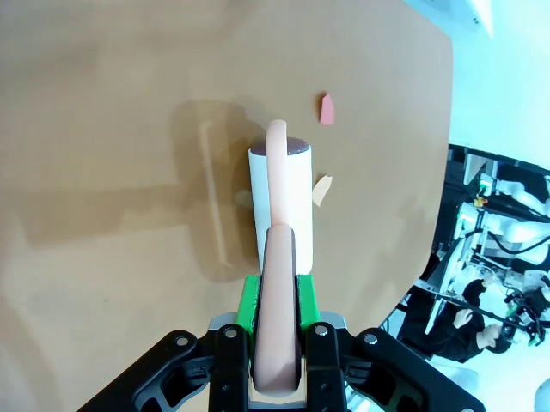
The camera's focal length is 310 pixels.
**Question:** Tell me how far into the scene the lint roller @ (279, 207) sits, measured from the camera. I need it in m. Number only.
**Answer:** 0.168

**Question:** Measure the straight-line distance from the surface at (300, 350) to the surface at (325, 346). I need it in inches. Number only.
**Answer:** 0.7

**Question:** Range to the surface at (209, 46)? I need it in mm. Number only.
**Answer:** 169

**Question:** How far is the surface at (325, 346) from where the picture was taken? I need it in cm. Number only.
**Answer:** 9.4

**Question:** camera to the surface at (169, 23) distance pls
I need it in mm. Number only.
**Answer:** 145

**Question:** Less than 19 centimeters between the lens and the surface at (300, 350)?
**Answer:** yep

